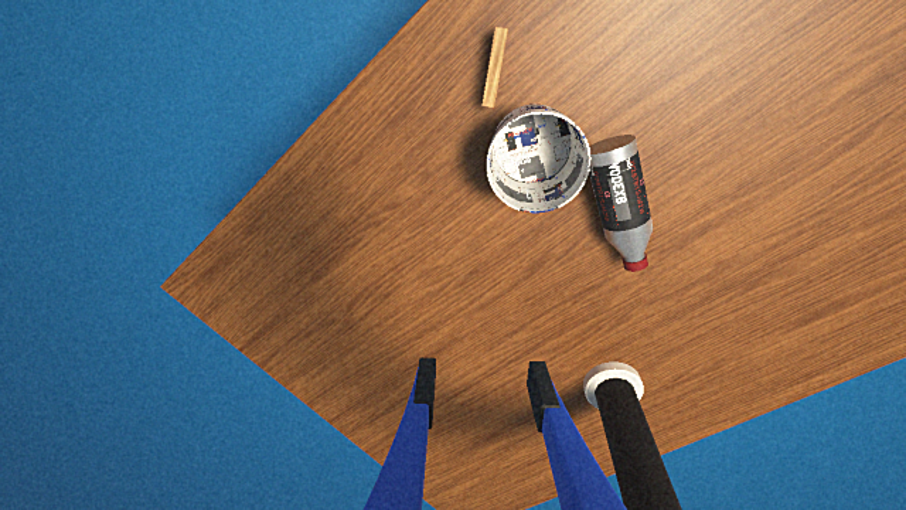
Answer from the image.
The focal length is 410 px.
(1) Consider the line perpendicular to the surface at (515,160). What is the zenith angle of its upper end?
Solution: Approx. 0 degrees
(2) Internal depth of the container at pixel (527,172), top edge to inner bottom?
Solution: Approx. 96 millimetres
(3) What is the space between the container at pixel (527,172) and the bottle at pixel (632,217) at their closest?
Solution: Approx. 9 millimetres
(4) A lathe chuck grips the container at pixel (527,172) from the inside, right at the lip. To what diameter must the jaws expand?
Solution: Approx. 103 millimetres
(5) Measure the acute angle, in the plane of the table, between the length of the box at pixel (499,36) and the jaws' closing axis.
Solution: Approx. 84 degrees
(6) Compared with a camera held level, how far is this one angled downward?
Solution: Approx. 63 degrees
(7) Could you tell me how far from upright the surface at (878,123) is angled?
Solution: Approx. 90 degrees
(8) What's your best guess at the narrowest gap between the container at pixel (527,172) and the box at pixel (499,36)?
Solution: Approx. 17 millimetres
